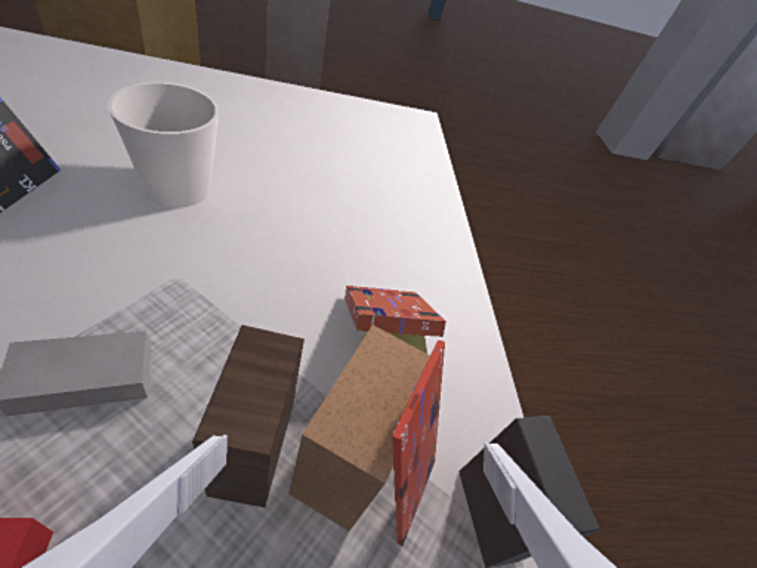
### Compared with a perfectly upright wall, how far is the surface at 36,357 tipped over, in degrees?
90°

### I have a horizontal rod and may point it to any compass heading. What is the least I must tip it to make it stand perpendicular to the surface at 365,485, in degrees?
0°

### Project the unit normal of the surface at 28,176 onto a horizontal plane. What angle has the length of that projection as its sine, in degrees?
61°

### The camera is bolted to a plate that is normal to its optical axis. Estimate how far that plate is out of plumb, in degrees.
47°

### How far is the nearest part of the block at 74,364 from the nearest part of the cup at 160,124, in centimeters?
15.4 centimetres

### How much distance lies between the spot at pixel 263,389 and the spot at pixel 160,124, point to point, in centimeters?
32.2 centimetres

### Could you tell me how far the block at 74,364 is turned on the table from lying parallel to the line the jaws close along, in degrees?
17°

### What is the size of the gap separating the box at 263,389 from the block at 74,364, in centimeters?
6.0 centimetres

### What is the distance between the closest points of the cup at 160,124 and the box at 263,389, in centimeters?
19.9 centimetres

